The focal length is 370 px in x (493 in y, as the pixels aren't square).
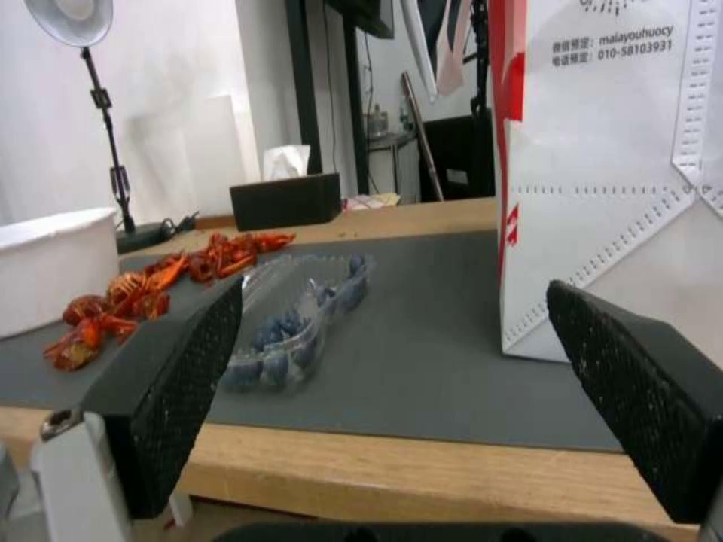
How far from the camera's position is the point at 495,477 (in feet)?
0.632

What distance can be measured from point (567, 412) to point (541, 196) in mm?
103

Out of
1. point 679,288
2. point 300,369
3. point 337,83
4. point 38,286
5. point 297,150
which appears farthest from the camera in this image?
point 337,83

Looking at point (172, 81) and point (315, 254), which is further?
point (172, 81)

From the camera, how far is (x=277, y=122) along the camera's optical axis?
1.001 meters

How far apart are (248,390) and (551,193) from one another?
0.810ft

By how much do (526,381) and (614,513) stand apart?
90mm

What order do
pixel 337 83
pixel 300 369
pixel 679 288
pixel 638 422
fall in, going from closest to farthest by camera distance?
pixel 638 422, pixel 679 288, pixel 300 369, pixel 337 83

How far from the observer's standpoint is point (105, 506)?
57 mm

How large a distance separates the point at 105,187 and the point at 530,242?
1179 millimetres

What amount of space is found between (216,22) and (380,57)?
1.702m

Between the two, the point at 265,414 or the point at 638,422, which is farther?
the point at 265,414

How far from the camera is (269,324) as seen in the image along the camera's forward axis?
13.32 inches

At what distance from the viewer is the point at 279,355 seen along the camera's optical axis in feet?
0.906

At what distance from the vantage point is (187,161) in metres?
0.916

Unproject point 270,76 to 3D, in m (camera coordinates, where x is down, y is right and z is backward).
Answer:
(-0.397, -0.248, -0.971)

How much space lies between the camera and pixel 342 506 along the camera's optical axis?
0.207m

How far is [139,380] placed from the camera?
0.239 feet

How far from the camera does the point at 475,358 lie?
0.286 m

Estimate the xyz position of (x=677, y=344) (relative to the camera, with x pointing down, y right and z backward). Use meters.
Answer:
(0.012, 0.072, -0.083)

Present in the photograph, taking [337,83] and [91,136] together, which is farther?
[337,83]

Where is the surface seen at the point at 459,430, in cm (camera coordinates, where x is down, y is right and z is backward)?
(7.2, 5.9, -22.3)

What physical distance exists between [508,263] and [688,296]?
0.102 meters
